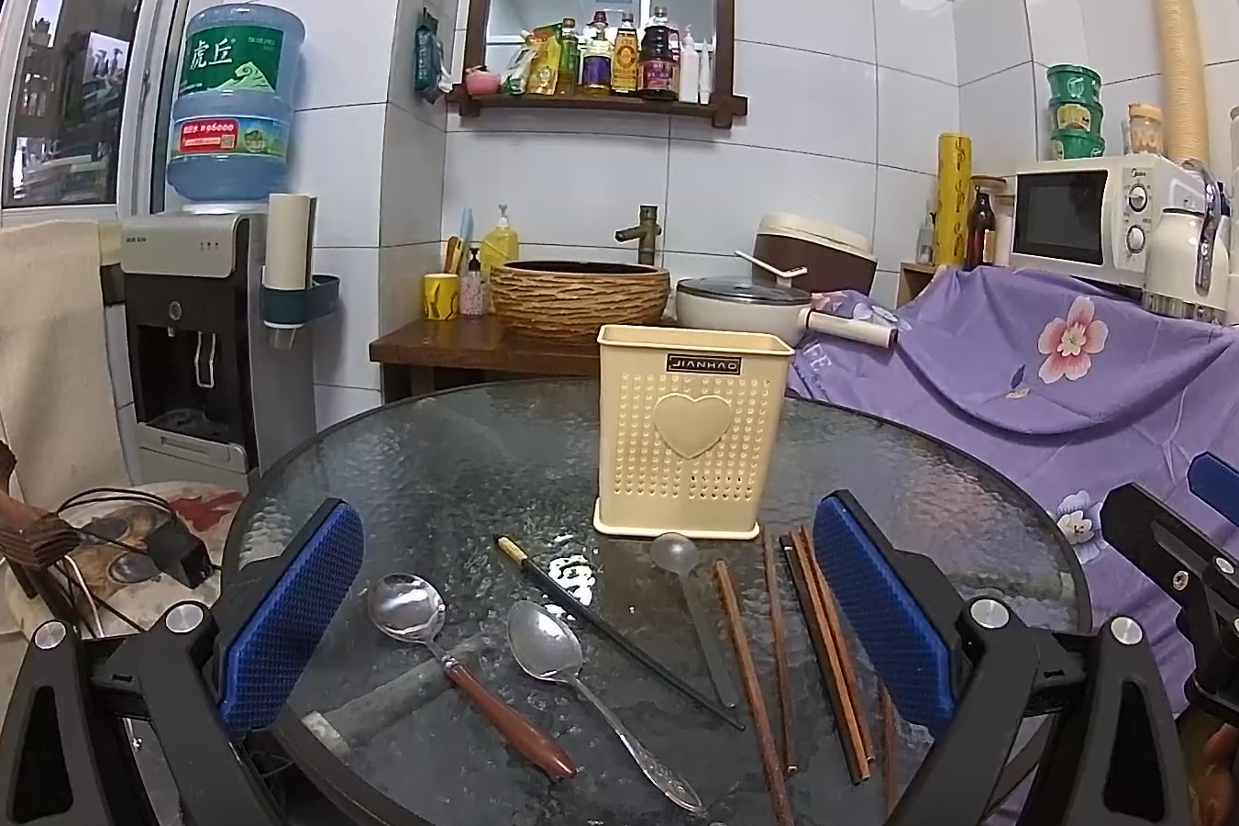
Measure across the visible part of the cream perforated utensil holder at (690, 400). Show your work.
True size: about 13.0 cm
Opposite edges: (600, 430), (774, 435)
Apparent size = sqrt((774 - 600)^2 + (435 - 430)^2) = 174 px
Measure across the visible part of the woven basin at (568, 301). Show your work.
True size: about 35.2 cm
Opposite edges: (492, 299), (667, 299)
Apparent size = 667 - 492 = 175 px
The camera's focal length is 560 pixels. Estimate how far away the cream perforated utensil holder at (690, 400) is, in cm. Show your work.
Depth = focal length * true size / apparent size = 560 * 13.0 / 174 = 41.8 cm
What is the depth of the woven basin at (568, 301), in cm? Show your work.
Depth = focal length * true size / apparent size = 560 * 35.2 / 175 = 112.6 cm
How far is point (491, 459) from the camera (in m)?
0.562
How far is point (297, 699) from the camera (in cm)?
21.7
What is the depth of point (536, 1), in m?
1.338
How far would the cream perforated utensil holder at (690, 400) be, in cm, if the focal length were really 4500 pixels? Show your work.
Depth = focal length * true size / apparent size = 4500 * 13.0 / 174 = 336.2 cm
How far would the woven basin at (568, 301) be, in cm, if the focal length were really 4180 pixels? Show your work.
Depth = focal length * true size / apparent size = 4180 * 35.2 / 175 = 840.8 cm
